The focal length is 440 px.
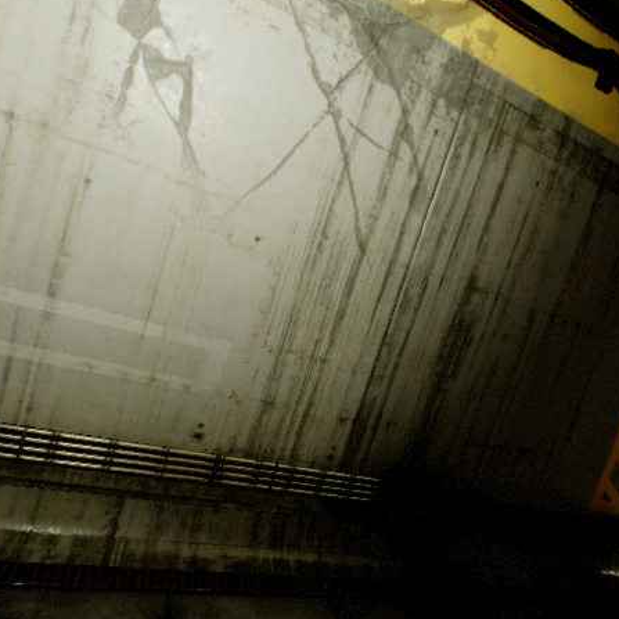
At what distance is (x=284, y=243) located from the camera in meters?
4.14

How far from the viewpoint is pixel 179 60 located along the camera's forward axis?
12.0 feet

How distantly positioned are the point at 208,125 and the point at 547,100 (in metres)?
3.52

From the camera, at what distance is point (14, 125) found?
11.4 ft

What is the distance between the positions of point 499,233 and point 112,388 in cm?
415

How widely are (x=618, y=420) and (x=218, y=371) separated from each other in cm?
539

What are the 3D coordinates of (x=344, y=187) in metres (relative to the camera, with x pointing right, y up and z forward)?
(0.34, 1.14, 4.20)

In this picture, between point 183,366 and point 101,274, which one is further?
point 183,366

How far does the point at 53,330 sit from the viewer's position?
12.4 ft

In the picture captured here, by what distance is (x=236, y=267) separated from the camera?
13.3 feet

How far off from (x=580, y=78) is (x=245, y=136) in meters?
3.69

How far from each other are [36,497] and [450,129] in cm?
509

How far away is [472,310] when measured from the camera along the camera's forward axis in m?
4.82

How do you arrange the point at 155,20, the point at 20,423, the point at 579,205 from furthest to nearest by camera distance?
the point at 579,205, the point at 20,423, the point at 155,20

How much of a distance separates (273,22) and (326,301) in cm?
242

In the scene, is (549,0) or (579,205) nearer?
(549,0)

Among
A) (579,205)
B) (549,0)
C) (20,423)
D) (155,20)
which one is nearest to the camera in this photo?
(155,20)

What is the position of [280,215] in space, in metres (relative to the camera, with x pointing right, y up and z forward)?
(-0.25, 0.85, 4.08)

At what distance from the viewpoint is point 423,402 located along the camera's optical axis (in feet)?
15.9

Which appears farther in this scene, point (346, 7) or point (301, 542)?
point (301, 542)

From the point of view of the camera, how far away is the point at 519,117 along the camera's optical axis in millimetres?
4551

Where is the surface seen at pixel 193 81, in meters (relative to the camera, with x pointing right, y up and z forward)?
(-0.93, 1.85, 3.72)

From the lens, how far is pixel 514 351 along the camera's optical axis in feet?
16.6
